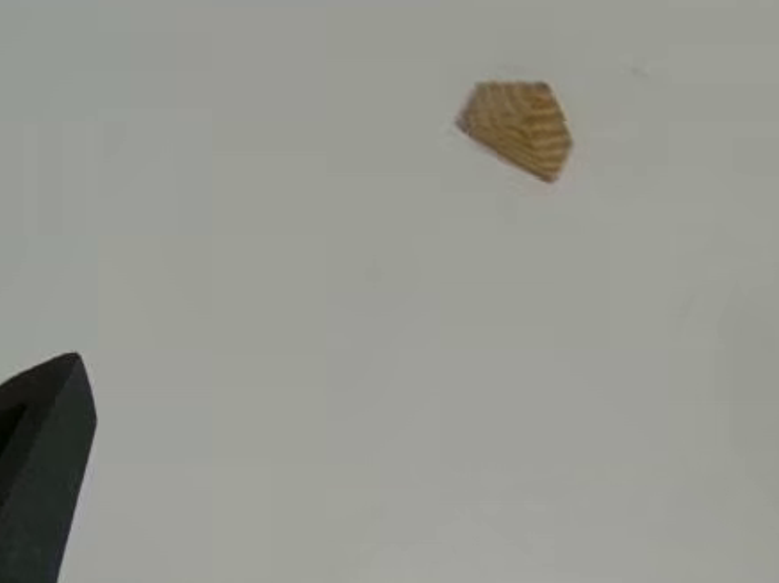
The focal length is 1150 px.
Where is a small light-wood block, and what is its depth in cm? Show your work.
Pixel: (516, 120)
Edges: (471, 93), (572, 147)
Apparent size = √((572 − 471)² + (147 − 93)²) = 115 px
Real size ≈ 4.8 cm
Distance = focal length × real size / apparent size = 1150 × 4.8 / 115 = 48.0 cm
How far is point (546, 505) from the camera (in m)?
0.448
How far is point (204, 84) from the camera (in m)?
0.451
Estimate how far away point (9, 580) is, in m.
0.097
